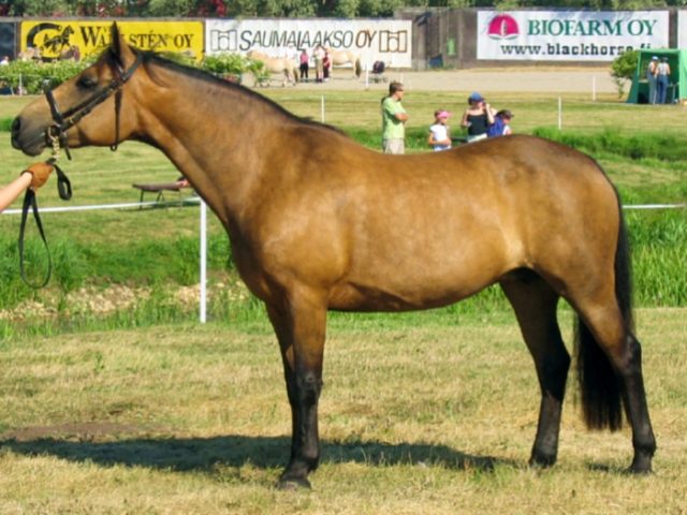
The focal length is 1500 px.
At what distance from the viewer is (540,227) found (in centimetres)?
822

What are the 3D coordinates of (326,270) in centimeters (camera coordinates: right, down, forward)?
(-9, 7, 791)

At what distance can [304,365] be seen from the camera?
26.3ft

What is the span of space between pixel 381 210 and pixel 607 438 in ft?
8.00

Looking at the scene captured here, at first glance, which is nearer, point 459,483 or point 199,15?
point 459,483

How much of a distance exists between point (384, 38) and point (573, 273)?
173ft

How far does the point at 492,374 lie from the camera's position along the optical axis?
1136 cm

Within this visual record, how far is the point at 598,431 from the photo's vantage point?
354 inches

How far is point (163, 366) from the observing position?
39.0 feet

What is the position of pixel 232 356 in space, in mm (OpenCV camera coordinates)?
(-910, 813, 12320)

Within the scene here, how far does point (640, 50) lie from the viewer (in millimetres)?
44281

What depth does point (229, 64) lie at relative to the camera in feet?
152

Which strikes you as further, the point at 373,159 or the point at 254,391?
the point at 254,391

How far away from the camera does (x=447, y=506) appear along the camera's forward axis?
7.70m

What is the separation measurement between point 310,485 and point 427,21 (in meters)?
54.0

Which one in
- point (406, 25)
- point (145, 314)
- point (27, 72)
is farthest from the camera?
point (406, 25)

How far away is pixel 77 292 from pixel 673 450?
31.6 feet

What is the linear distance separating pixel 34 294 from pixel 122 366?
491cm

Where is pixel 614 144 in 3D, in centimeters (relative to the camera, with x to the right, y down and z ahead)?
(555, -232, 3080)

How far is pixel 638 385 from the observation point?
8469mm

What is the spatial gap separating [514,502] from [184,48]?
164 ft

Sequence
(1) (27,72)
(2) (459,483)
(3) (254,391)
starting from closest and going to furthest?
1. (2) (459,483)
2. (3) (254,391)
3. (1) (27,72)

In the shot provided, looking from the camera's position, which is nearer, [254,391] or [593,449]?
[593,449]
